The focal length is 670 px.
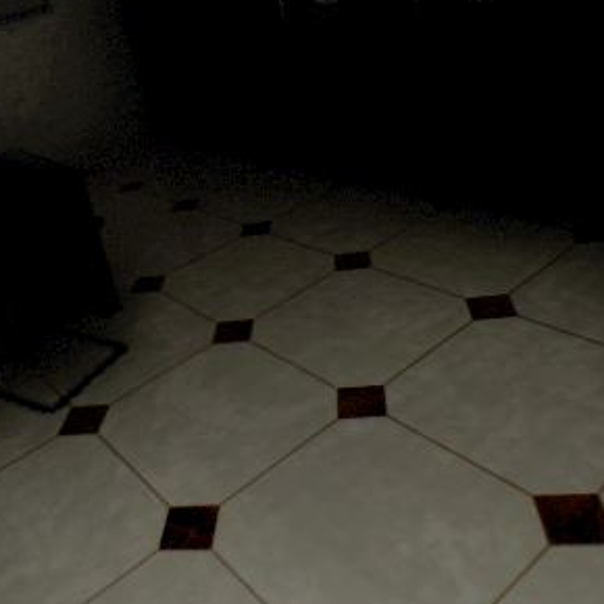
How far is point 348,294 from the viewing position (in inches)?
121

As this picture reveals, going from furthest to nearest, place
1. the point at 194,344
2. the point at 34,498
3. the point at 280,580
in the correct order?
the point at 194,344 > the point at 34,498 > the point at 280,580

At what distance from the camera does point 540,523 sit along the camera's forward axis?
1916 millimetres

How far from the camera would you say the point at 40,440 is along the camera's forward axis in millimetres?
2459

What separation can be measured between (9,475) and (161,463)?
57 cm

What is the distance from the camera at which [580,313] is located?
8.88 feet

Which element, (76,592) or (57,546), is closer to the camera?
(76,592)

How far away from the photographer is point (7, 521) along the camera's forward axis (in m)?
2.12

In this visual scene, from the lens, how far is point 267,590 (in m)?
1.82

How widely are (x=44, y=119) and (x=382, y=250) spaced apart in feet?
10.7

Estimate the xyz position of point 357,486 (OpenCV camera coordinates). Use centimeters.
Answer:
(15, 55, 209)

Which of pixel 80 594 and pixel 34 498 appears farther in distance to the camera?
pixel 34 498

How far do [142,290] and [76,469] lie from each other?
127cm

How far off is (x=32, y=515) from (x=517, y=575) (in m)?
1.46

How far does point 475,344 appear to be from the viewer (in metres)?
2.62

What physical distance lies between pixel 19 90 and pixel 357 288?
344 centimetres

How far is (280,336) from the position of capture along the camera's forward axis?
9.35 ft

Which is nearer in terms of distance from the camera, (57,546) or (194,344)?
(57,546)

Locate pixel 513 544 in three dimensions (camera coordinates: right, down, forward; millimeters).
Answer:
(531, 626, 1869)

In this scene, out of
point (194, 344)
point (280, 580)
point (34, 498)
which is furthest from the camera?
point (194, 344)

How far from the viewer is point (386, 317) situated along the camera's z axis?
2.86m

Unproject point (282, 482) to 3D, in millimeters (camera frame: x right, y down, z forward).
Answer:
(-77, 563, 2141)

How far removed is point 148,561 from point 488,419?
1153 millimetres
